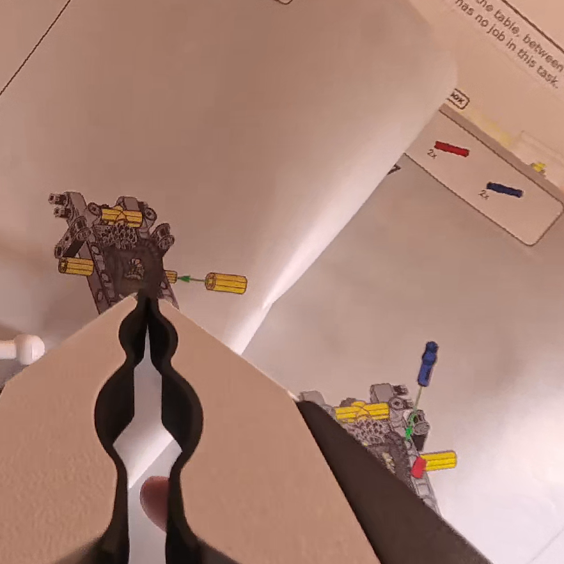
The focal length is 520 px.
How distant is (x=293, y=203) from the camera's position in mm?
159

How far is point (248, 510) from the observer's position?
71mm

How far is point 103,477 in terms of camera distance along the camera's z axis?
7.1 cm

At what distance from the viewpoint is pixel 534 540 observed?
0.184 metres

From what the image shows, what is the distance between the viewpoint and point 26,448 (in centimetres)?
7.3

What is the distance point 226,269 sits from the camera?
0.154m

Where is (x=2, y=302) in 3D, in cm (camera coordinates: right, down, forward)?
(-8.9, 0.6, 14.7)

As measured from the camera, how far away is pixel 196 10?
160mm

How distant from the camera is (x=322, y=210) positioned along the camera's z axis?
0.161 metres

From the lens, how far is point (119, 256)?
0.153 metres
